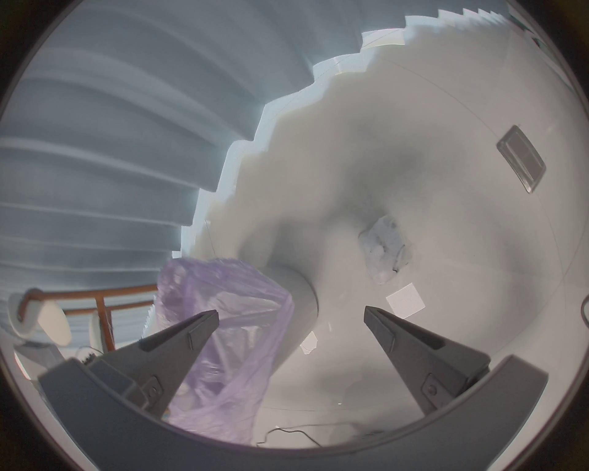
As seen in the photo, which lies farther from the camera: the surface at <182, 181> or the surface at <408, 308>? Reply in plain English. The surface at <182, 181>, by depth.
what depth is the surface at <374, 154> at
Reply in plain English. That's 26.6 cm.
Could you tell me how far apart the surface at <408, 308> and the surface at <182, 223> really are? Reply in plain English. I'd say 71.3 cm.
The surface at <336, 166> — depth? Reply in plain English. About 30.5 cm from the camera.
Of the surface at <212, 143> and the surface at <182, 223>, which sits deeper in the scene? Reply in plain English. It's the surface at <182, 223>.
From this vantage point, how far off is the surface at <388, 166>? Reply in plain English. That's 25.2 cm.
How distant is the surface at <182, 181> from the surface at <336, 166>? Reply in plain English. That's roughly 42.3 cm.
